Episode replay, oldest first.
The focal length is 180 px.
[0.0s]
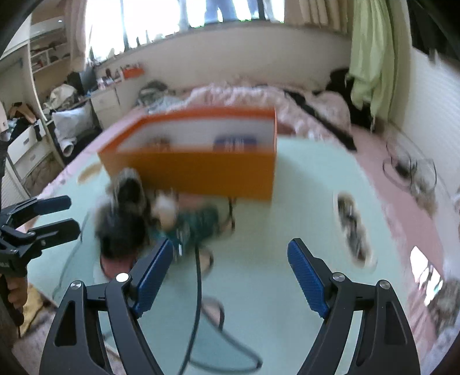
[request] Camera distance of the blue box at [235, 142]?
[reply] About 249mm.
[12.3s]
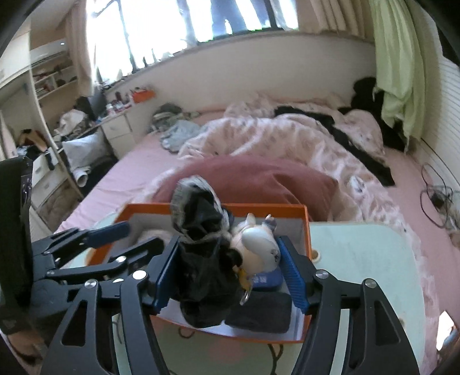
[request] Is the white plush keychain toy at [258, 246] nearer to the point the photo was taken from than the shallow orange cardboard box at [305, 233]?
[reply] yes
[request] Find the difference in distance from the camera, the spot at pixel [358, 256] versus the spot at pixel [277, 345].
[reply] Around 49mm deeper.
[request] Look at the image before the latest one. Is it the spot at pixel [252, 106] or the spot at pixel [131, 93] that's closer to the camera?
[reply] the spot at pixel [252, 106]
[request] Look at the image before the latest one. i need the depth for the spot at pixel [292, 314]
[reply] Estimated at 103mm.
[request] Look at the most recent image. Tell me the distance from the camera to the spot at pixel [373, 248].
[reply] Close to 160mm.
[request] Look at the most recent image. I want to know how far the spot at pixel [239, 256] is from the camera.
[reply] Approximately 93mm.
